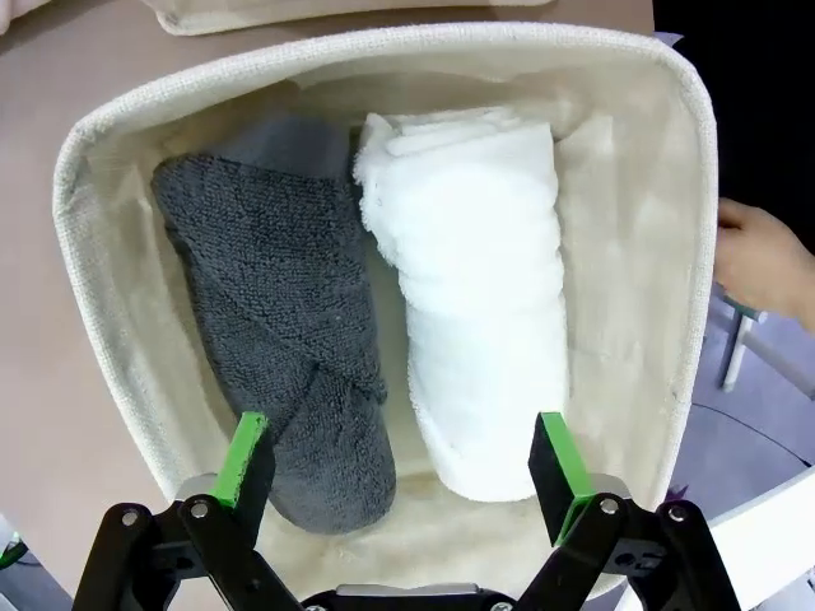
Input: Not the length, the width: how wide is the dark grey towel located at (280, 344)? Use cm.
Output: 7.4 cm.
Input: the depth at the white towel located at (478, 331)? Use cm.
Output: 20.0 cm.
